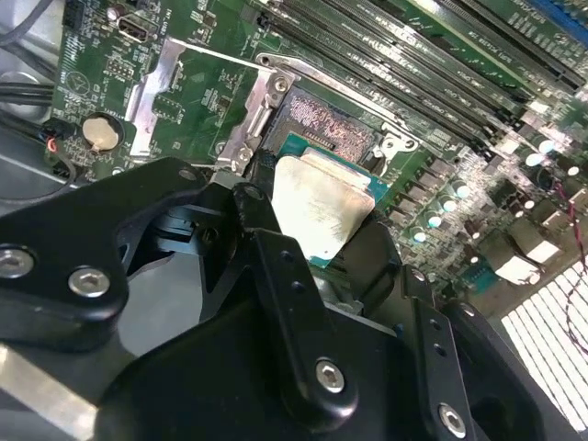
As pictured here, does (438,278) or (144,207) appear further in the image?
(438,278)

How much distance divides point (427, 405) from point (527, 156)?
0.633 feet

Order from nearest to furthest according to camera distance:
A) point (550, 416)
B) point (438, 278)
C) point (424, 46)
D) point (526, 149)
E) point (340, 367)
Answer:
1. point (340, 367)
2. point (550, 416)
3. point (424, 46)
4. point (526, 149)
5. point (438, 278)

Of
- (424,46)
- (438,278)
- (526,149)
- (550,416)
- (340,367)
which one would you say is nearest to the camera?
(340,367)

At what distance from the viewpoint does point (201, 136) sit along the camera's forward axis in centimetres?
21.2

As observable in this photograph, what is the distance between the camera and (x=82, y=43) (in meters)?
0.18

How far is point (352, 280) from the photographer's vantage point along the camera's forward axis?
0.14 m

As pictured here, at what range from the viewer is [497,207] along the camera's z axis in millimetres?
236

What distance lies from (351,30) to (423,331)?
14.8 cm

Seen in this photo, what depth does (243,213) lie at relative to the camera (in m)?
0.10

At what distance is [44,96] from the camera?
211 mm

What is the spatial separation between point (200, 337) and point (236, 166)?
6.39 inches

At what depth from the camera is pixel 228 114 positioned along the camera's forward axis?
204 millimetres

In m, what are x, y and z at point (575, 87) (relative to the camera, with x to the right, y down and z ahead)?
(0.144, -0.067, 0.183)

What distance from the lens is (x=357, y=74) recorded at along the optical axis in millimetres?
187

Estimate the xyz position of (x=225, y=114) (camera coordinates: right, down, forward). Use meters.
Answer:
(-0.037, -0.059, 0.205)

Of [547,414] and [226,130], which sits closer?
[547,414]

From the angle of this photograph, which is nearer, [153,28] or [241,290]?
[241,290]

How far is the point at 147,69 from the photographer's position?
19.1 centimetres

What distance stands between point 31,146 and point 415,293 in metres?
0.25

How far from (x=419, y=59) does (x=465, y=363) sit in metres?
0.15

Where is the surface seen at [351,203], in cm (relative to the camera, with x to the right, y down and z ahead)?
(2.3, -0.6, 14.3)

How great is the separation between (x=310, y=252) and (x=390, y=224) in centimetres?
10.4
